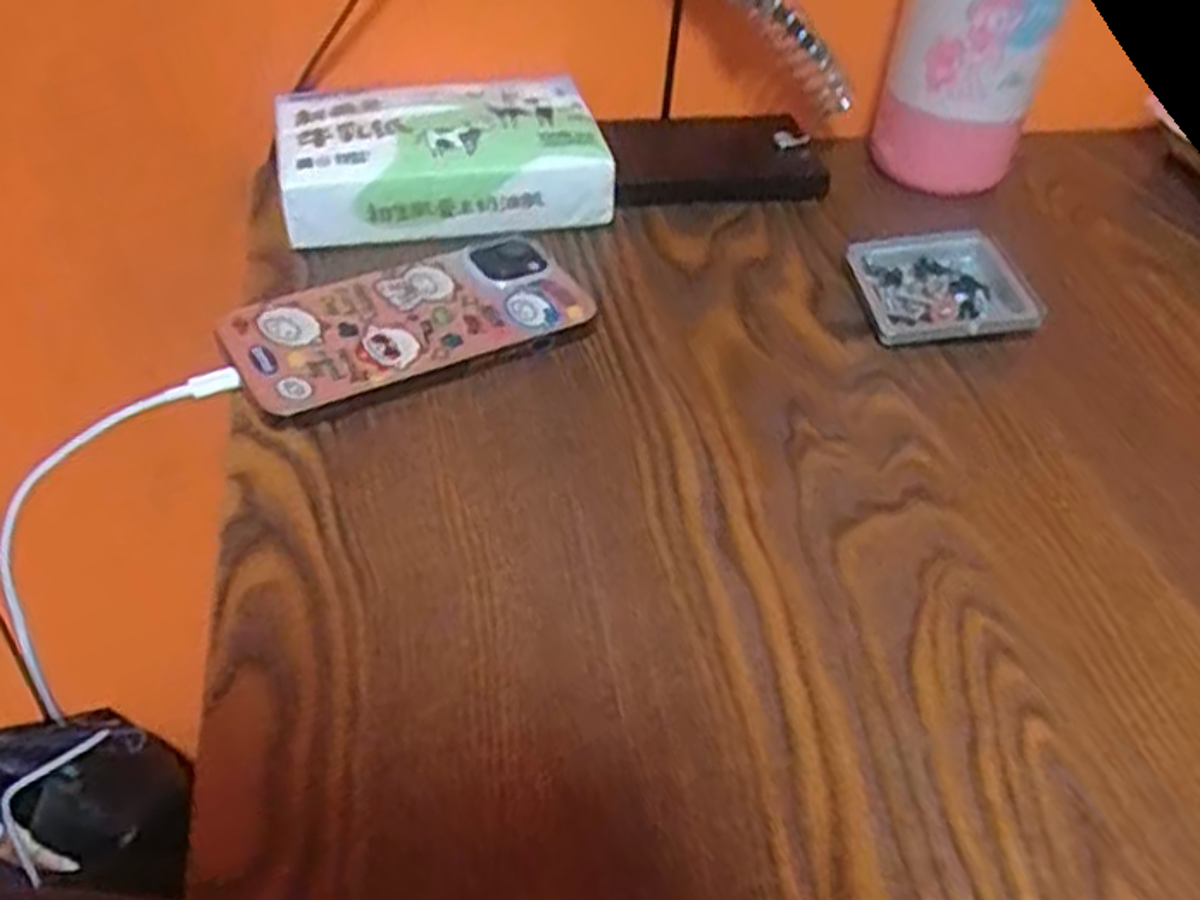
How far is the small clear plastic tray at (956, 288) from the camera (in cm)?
46.4
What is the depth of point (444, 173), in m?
0.45
